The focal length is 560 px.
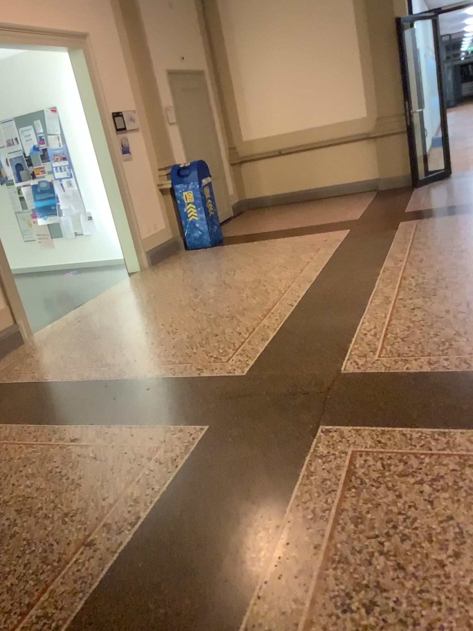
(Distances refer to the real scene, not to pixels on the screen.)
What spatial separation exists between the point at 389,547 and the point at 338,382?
1195 mm

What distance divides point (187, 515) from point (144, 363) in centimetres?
173

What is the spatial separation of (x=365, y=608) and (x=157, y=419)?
1617mm

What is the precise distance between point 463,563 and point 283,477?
76cm

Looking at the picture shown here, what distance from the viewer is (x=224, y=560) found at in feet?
6.33

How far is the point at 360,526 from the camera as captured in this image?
1.97 m

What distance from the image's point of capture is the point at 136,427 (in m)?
2.99

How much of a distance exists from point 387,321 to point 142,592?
7.64ft

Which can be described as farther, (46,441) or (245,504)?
(46,441)

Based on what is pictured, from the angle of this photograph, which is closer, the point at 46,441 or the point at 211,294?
the point at 46,441

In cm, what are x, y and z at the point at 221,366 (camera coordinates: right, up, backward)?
(-9, -32, -351)

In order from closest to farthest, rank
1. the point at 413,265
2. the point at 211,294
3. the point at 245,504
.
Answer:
the point at 245,504, the point at 413,265, the point at 211,294

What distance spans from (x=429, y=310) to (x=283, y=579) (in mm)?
2308

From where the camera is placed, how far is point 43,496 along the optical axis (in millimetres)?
2529

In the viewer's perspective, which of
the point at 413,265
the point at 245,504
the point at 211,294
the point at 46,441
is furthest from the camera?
the point at 211,294

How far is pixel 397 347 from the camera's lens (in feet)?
10.5

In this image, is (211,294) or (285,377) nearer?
(285,377)

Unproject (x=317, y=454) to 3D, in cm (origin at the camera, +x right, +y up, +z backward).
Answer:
(34, -58, -239)

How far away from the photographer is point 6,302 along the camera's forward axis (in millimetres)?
4728

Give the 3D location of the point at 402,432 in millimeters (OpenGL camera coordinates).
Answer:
(708, -499, -2413)

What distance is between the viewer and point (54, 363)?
4.15 m

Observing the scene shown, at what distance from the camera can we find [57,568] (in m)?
2.08

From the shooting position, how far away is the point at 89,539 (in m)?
2.19
